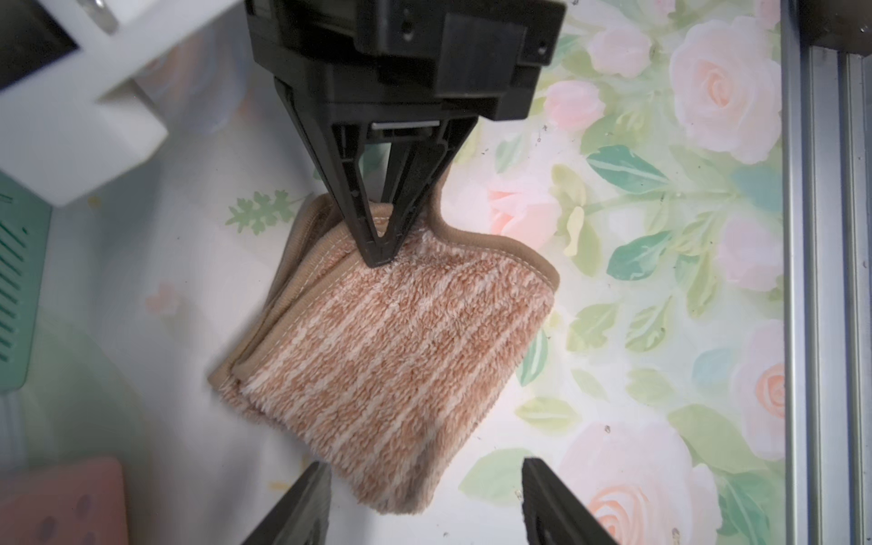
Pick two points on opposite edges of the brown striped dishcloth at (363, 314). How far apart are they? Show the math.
True span ~ 13.1 cm
Edge pixels: (281, 261), (495, 400)
Apparent span = sqrt((495 - 281)**2 + (400 - 261)**2) = 255 px
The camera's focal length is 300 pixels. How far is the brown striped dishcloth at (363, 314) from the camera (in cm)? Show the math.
Distance from the camera = focal length * true span / apparent span = 300 * 13.1 / 255 = 15.4 cm
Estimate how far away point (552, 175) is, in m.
0.182
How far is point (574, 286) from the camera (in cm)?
17.8
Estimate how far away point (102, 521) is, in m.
0.136
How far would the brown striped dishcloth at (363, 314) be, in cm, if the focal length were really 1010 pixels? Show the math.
Distance from the camera = focal length * true span / apparent span = 1010 * 13.1 / 255 = 51.9 cm
